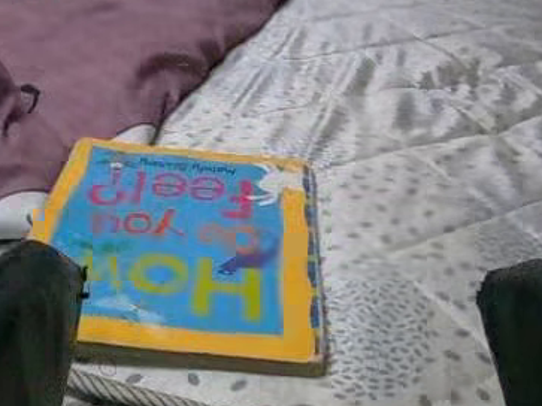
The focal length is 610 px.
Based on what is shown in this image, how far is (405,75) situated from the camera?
1.984ft

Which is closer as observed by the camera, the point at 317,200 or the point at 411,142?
the point at 317,200

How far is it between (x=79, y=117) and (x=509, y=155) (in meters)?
0.332

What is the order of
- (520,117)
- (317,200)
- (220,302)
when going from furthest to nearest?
(520,117) > (317,200) > (220,302)

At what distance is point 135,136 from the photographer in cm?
44.9

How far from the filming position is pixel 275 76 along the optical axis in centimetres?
58.3

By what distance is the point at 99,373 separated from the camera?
281 millimetres

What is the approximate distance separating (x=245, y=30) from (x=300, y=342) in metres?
0.440

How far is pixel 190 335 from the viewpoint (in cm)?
29.8

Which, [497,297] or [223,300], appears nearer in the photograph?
[497,297]

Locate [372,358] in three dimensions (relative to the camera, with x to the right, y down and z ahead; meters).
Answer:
(0.051, 0.079, 0.302)

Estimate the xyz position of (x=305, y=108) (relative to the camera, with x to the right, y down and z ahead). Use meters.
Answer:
(0.030, -0.081, 0.532)

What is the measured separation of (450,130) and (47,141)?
320 mm

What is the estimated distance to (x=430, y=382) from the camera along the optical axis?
292 millimetres

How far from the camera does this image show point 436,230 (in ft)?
1.295

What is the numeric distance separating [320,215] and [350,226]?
0.86 inches

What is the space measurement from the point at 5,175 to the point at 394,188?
10.29 inches

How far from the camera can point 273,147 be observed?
1.558ft

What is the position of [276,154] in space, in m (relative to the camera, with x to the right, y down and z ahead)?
(0.005, -0.036, 0.465)

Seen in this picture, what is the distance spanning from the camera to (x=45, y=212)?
36.0cm

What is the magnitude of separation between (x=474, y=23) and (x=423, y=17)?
60 millimetres

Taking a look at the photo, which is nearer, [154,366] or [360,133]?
[154,366]

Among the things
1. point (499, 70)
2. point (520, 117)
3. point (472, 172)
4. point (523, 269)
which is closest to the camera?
point (523, 269)
